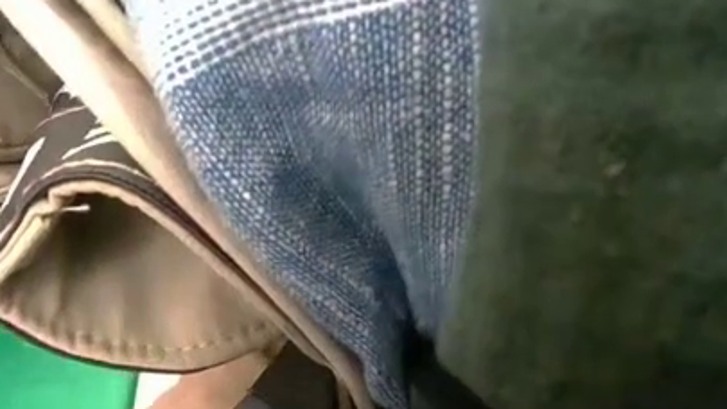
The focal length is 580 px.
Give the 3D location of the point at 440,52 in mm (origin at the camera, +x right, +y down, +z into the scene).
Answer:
(8, -17, 68)

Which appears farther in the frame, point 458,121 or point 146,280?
point 146,280

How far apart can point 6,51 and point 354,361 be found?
0.111 m

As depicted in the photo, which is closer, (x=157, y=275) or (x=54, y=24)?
(x=54, y=24)

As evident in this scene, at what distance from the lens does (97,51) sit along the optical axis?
76 millimetres

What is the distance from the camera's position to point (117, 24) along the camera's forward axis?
77mm

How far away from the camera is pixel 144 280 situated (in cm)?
10.9

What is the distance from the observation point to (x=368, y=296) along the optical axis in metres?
0.081

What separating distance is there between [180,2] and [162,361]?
0.228ft

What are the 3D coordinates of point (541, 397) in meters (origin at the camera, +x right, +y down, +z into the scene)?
(0.021, 0.023, 0.071)

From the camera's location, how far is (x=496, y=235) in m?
0.072

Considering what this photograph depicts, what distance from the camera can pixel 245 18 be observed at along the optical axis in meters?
0.068

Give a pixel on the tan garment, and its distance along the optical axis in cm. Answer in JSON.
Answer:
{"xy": [139, 277], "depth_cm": 10.9}

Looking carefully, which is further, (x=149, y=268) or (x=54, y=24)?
(x=149, y=268)

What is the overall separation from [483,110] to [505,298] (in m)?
0.023

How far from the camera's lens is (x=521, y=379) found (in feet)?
0.236

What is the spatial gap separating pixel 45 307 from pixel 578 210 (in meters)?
0.087

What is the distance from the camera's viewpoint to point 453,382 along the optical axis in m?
0.078
